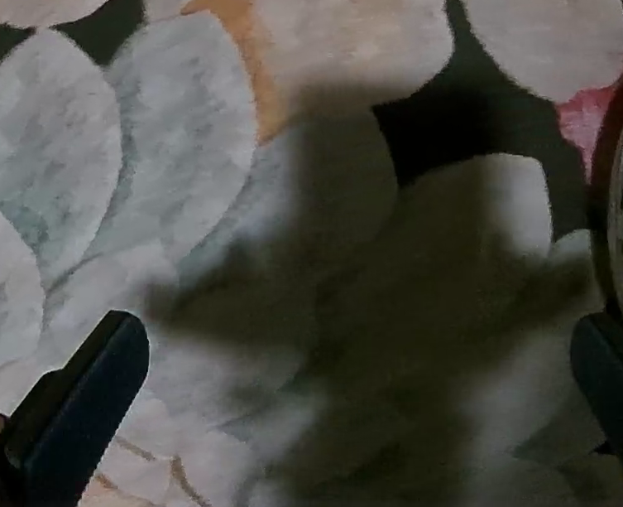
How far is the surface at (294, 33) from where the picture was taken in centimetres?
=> The surface at (294, 33) sits about 20.1 centimeters away.
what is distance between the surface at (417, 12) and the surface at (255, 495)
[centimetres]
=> Just about 22.2 centimeters.
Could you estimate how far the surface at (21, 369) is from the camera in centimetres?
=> Estimated at 18.5 centimeters.
